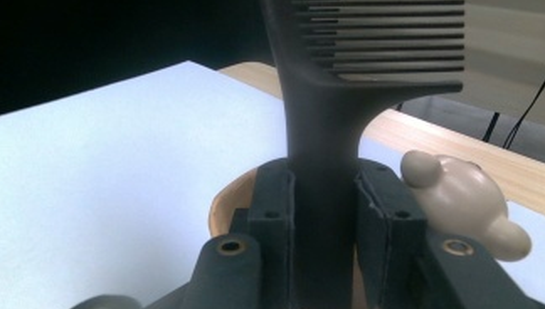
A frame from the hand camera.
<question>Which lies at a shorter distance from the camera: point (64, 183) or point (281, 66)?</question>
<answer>point (281, 66)</answer>
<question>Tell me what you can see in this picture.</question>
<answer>My gripper is holding a dark comb upright by its handle, with a glossy beige object to the right and a rounded tan object partly hidden behind the gripper.</answer>
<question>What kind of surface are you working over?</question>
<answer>A light wooden table with a large white sheet on it.</answer>
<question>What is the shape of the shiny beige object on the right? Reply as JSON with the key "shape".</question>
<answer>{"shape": "rounded with knob-like bumps"}</answer>
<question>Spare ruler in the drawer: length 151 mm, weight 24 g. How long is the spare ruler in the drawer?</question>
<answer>151 mm</answer>
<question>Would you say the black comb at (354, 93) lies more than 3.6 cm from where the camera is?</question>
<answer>yes</answer>
